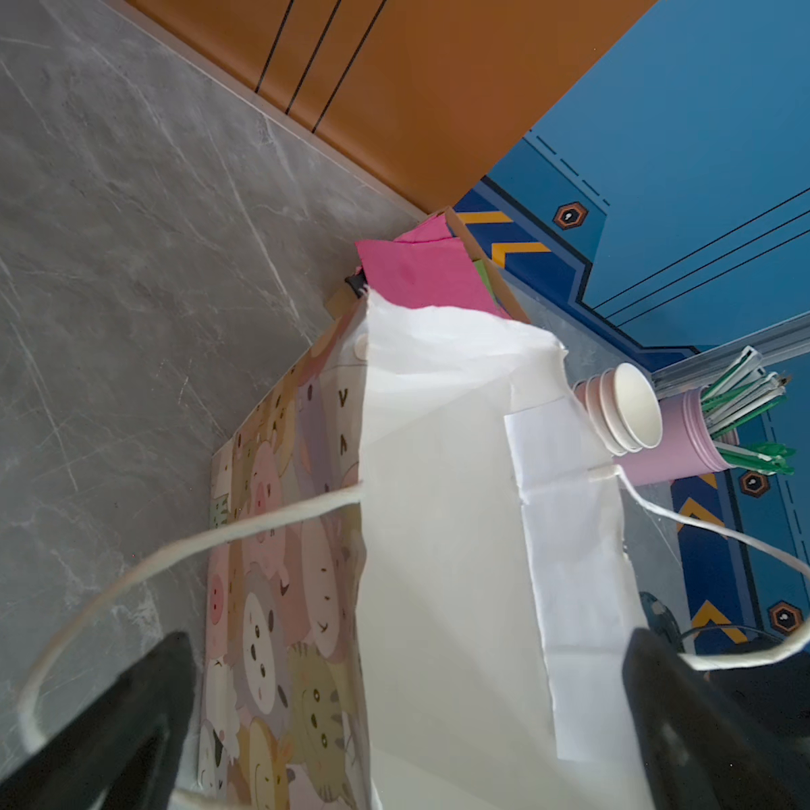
the bag seen at 272,597 left-right relation to gripper - left
depth of the bag seen at 272,597 - 21 cm
